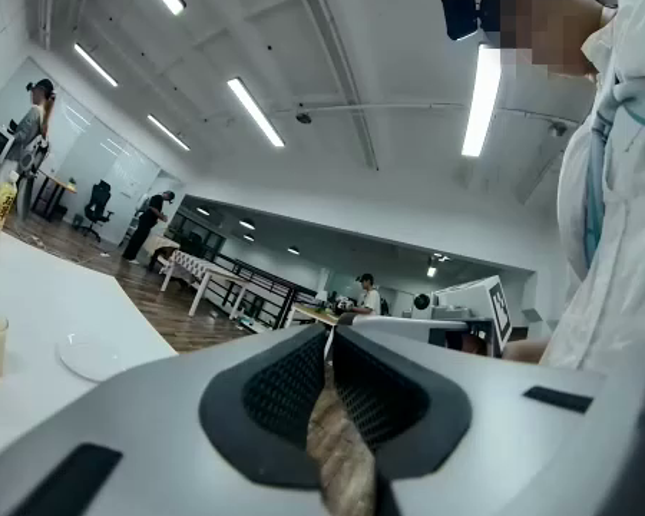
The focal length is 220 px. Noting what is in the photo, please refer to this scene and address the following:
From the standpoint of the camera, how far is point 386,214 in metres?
3.36

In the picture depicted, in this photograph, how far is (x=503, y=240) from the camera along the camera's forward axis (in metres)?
2.56

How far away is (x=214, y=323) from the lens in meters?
3.01

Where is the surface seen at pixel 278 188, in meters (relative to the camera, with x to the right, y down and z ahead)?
(-0.915, -1.424, 4.272)

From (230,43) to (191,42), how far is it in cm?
82.6

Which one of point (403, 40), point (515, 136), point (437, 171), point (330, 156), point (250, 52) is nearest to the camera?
point (403, 40)

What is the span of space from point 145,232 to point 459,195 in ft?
18.96

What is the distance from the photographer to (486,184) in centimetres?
275.5

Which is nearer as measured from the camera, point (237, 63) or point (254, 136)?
point (237, 63)

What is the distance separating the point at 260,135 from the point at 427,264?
4565 millimetres

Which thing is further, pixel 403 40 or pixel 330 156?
pixel 330 156

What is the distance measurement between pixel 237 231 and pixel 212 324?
2918 mm

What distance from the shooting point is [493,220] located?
104.81 inches

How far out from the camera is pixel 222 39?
1.97 meters

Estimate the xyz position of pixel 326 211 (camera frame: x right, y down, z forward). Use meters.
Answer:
(0.062, -0.826, 3.778)

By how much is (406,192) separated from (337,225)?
1276 millimetres

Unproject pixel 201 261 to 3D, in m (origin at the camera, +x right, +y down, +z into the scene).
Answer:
(-1.895, 0.095, 3.183)

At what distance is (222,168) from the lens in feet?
16.82

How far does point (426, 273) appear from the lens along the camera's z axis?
14.811 ft

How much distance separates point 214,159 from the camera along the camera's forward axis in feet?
17.67

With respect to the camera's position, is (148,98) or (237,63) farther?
(148,98)

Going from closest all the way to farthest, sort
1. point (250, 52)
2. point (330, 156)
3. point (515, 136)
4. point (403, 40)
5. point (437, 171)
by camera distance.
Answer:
point (403, 40) → point (515, 136) → point (250, 52) → point (437, 171) → point (330, 156)

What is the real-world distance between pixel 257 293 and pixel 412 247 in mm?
3128
